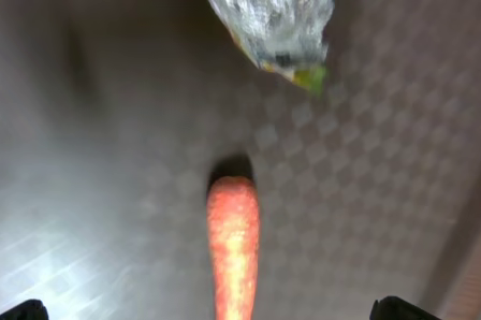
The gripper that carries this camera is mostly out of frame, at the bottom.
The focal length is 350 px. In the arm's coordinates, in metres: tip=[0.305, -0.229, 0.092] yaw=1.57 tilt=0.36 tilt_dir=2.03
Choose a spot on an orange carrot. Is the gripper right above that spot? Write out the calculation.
Orange carrot: at (232, 273)
Going straight down, the gripper lands at: (147, 205)
Offset right in the image ≈ 0.040 m
Offset up in the image ≈ -0.034 m
Image right, in the arm's axes = (cos(yaw), sin(yaw)) = (cos(1.57), sin(1.57)) = (0.001, 1.000)
Image up, in the arm's axes = (-sin(yaw), cos(yaw)) = (-1.000, 0.001)
Move = offset right × image right + offset up × image up = 0.040 × (0.001, 1.000) + (-0.034) × (-1.000, 0.001) = (0.034, 0.040) m
New position = tip + move = (0.305, -0.229) + (0.034, 0.040) = (0.339, -0.189) m
Distance to move = √(0.034² + 0.040²) = 0.052 m
Lined up (within 0.02 m)? 0.052 ≥ 0.02, so no
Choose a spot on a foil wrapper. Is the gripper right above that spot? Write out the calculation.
Foil wrapper: at (276, 32)
Going straight down, the gripper lands at: (147, 205)
Offset right in the image ≈ 0.046 m
Offset up in the image ≈ 0.081 m
Image right, in the arm's axes = (cos(yaw), sin(yaw)) = (cos(1.57), sin(1.57)) = (0.001, 1.000)
Image up, in the arm's axes = (-sin(yaw), cos(yaw)) = (-1.000, 0.001)
Move = offset right × image right + offset up × image up = 0.046 × (0.001, 1.000) + 0.081 × (-1.000, 0.001) = (-0.081, 0.046) m
New position = tip + move = (0.305, -0.229) + (-0.081, 0.046) = (0.224, -0.183) m
Distance to move = √((-0.081)² + 0.046²) = 0.093 m
Lined up (within 0.02 m)? 0.093 ≥ 0.02, so no
